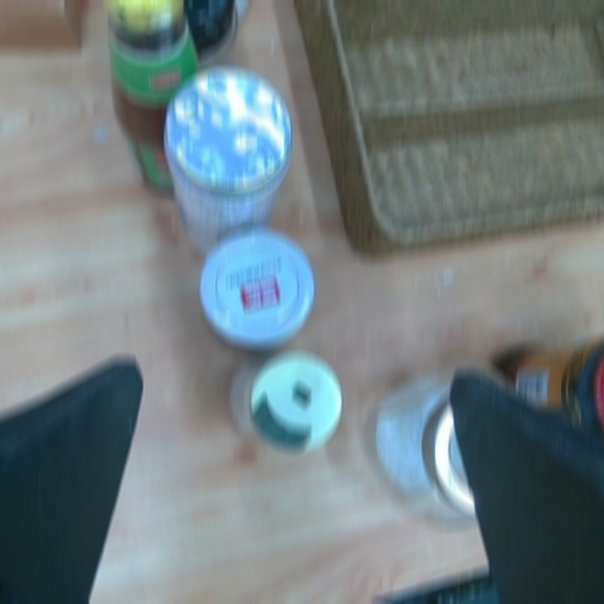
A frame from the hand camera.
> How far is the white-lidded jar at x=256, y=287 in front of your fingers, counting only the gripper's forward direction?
112 mm
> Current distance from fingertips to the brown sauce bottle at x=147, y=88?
171 mm
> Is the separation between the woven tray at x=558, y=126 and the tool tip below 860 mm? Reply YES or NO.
YES
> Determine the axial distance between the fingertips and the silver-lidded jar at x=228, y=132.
132 mm
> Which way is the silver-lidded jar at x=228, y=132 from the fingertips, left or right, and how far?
31 mm left
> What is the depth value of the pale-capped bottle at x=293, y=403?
273 mm
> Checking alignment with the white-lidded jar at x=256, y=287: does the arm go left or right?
left
